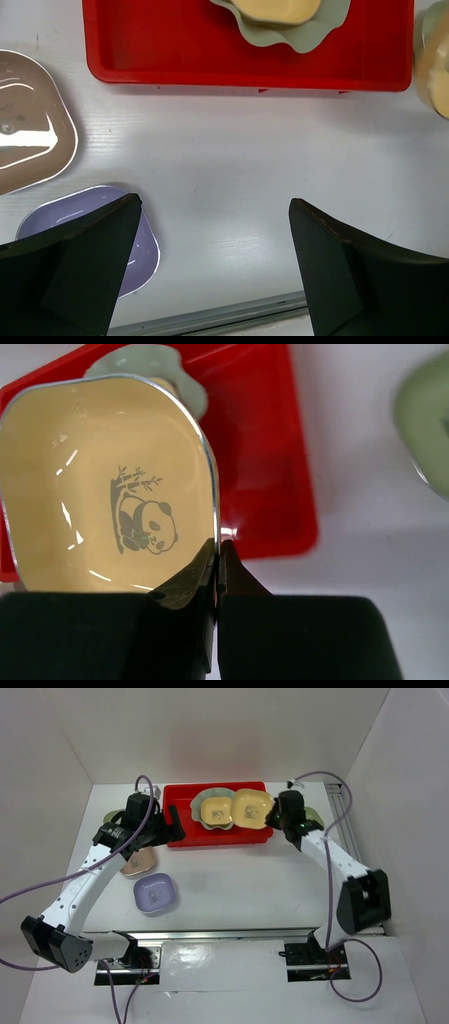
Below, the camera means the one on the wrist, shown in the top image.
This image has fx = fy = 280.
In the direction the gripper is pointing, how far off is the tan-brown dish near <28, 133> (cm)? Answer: 15.3 centimetres.
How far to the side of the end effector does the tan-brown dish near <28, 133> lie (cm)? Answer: 22.6 centimetres to the left.
